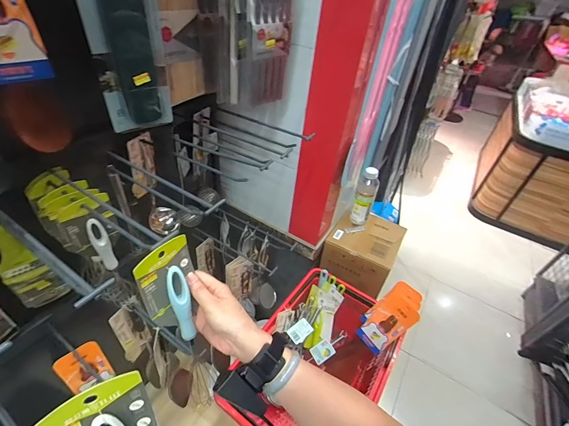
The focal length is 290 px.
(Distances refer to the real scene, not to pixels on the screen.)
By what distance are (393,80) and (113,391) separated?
86.7cm

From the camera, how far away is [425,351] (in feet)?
5.095

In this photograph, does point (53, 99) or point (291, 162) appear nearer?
point (53, 99)

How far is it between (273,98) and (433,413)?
1734mm

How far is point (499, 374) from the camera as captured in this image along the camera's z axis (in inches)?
56.98

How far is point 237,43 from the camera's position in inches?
21.30

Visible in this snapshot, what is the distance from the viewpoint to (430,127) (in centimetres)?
142.1

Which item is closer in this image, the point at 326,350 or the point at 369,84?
the point at 369,84

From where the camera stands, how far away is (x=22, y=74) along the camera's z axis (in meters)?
0.358

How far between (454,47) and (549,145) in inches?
61.47

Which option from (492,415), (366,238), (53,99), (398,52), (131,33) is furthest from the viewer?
(492,415)

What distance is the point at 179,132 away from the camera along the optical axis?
27.66 inches

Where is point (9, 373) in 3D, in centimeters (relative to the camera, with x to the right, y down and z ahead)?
(-98.3, 57.6, 104.4)

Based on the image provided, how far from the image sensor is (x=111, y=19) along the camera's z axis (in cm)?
49.2

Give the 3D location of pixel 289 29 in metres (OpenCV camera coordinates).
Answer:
(0.009, -0.355, 0.563)

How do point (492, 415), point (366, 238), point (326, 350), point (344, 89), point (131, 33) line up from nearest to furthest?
point (131, 33) → point (344, 89) → point (326, 350) → point (366, 238) → point (492, 415)

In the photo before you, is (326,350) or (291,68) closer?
(291,68)

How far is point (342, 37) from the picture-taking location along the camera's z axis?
1.893ft

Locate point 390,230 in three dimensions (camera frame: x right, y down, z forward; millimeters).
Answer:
(366, 61, 1005)

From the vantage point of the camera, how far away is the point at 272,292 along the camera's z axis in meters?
1.072

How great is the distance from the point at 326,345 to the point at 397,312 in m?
0.227

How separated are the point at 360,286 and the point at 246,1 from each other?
32.90 inches

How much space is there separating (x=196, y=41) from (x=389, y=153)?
41.87 inches
